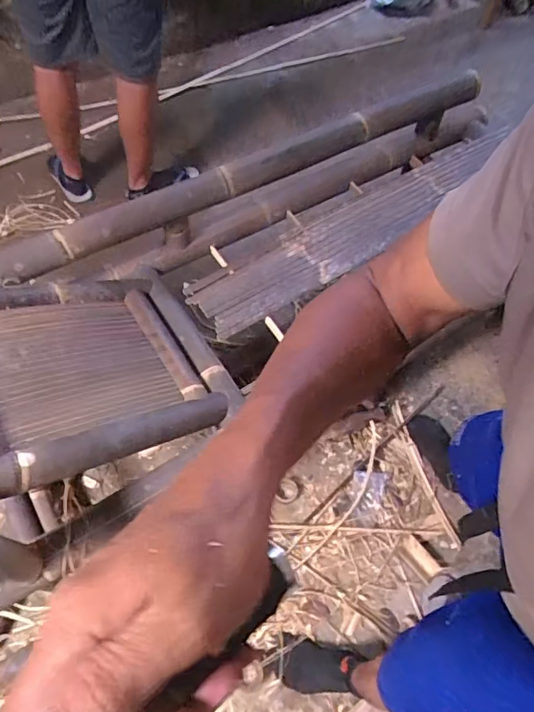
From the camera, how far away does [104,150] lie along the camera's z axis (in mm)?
1878

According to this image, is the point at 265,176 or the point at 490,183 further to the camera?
the point at 265,176

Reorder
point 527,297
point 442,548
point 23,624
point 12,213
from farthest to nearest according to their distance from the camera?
point 12,213 > point 442,548 > point 23,624 > point 527,297

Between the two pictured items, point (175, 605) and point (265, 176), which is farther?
point (265, 176)

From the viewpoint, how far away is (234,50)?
2.13 meters

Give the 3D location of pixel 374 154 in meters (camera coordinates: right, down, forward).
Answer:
(0.292, -0.544, 1.328)

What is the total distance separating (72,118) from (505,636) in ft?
6.16

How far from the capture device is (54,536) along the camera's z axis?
34.99 inches

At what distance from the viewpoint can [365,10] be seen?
2051mm

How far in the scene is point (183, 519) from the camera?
0.20 m

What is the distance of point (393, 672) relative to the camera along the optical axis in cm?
72.1

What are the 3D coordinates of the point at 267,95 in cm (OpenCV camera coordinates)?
(0.4, -107.7, 203.2)

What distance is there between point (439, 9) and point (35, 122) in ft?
5.73

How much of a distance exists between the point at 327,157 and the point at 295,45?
1000 mm

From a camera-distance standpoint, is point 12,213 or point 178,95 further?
point 178,95

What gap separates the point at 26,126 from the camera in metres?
1.76

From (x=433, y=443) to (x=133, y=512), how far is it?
86.1 cm

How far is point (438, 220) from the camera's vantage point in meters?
0.32

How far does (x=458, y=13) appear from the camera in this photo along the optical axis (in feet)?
7.17

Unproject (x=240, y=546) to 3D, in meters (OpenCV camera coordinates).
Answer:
(-0.010, 0.075, 0.192)

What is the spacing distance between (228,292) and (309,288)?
0.19 metres

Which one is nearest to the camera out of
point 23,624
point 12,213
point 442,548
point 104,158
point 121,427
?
point 121,427

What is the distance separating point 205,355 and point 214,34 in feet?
6.01
